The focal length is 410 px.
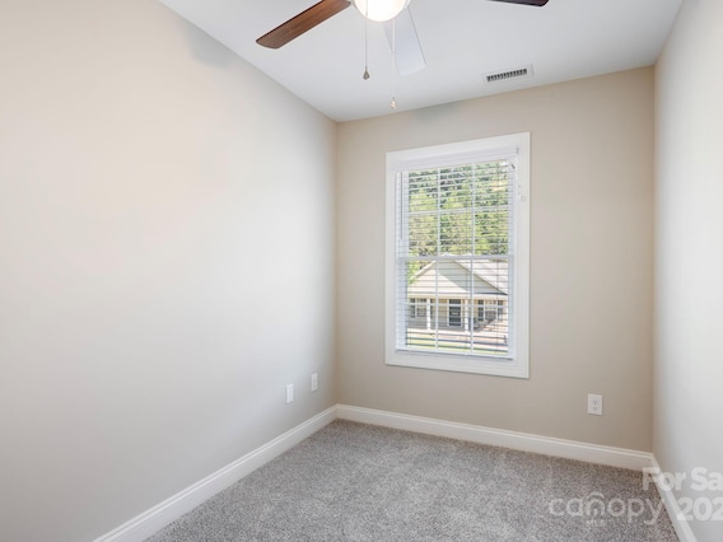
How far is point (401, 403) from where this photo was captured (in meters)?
3.26

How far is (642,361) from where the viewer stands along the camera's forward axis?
251 centimetres

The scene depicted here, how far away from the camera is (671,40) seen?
2.13 meters

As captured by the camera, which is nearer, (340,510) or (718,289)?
(718,289)

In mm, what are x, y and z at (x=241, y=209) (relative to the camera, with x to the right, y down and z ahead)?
(-732, -377, 2500)

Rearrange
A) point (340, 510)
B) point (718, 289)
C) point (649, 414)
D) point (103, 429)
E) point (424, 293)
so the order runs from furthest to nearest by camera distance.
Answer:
point (424, 293), point (649, 414), point (340, 510), point (103, 429), point (718, 289)

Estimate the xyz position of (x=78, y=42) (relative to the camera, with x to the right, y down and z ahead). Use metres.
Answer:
(-1.15, -0.93, 1.68)

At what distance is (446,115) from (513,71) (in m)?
0.60

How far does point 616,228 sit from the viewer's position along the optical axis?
257 centimetres

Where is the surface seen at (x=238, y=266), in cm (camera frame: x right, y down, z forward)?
(-74, -3, 249)

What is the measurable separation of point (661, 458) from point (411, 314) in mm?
1791

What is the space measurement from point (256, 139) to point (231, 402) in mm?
1634

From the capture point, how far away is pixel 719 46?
1478 mm

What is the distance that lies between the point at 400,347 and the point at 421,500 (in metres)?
1.26

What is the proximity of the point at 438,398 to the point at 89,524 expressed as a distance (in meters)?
2.23

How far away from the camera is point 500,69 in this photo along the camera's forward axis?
8.48ft

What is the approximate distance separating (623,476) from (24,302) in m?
3.18

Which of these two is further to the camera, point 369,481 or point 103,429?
point 369,481

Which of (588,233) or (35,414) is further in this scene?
(588,233)

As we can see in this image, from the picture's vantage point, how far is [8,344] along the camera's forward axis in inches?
58.1

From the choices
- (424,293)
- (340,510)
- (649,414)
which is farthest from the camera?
(424,293)

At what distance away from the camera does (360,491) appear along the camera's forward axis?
231 centimetres

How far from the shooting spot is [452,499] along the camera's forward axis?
2222mm
